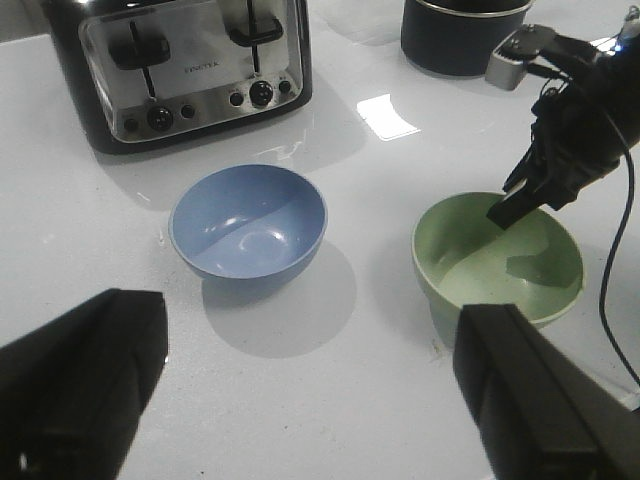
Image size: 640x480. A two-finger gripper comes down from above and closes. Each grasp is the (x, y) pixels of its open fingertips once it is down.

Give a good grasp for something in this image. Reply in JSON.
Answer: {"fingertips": [[279, 232], [337, 223]]}

